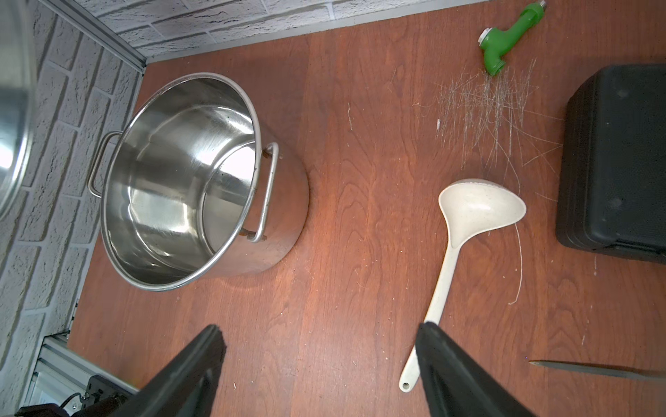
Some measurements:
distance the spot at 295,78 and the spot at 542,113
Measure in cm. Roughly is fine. 41cm
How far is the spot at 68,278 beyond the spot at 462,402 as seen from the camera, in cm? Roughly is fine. 53cm
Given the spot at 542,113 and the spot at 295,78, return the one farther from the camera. The spot at 295,78
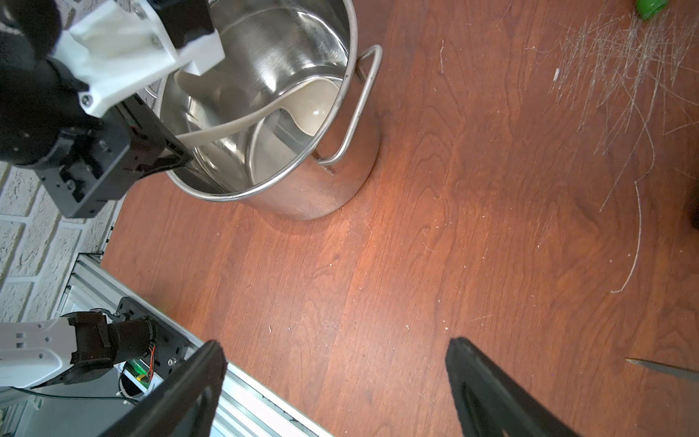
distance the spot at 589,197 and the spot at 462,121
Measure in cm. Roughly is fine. 16cm
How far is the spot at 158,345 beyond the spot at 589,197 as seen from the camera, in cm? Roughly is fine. 15cm
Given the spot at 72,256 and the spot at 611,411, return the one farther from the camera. The spot at 72,256
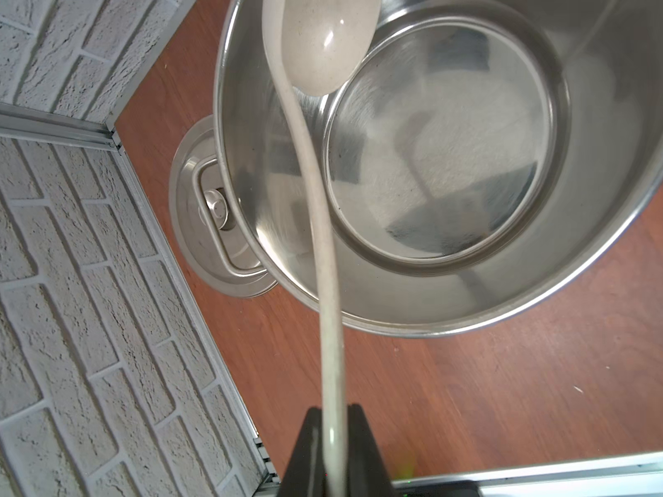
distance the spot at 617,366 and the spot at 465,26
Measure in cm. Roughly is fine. 35cm
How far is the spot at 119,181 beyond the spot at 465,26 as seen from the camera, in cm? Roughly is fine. 30cm
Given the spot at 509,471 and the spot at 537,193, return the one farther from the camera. The spot at 509,471
